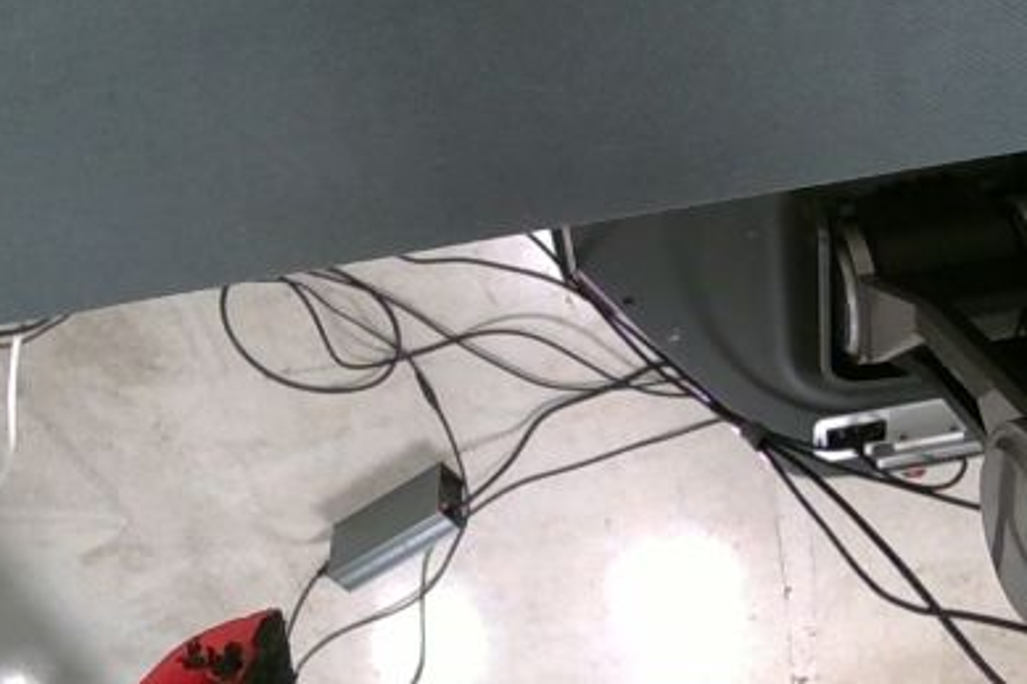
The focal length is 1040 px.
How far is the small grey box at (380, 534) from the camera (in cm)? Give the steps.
Real span ≈ 23.6 cm
Opposite edges: (329, 564), (462, 488)
Span in pixels = sqrt((462 - 329)^2 + (564 - 488)^2) = 153 px
Distance = focal length * real span / span in pixels = 1040 * 23.6 / 153 = 160.4 cm
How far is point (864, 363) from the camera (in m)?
0.933
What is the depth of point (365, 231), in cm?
22.0
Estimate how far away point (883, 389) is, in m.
1.023
